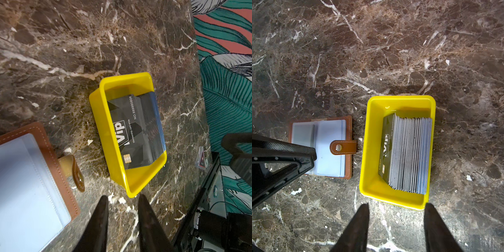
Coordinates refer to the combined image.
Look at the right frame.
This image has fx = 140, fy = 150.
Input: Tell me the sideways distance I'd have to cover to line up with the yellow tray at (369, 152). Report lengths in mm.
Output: 35 millimeters to the left
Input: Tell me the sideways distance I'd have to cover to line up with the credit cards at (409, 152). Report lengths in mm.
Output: 19 millimeters to the right
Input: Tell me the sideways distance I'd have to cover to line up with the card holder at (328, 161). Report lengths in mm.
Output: 122 millimeters to the left
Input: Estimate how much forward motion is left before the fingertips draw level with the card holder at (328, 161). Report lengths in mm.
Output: Roughly 150 millimeters
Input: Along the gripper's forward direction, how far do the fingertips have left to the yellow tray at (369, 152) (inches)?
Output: Roughly 4 inches
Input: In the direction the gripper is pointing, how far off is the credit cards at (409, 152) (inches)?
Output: Roughly 3 inches
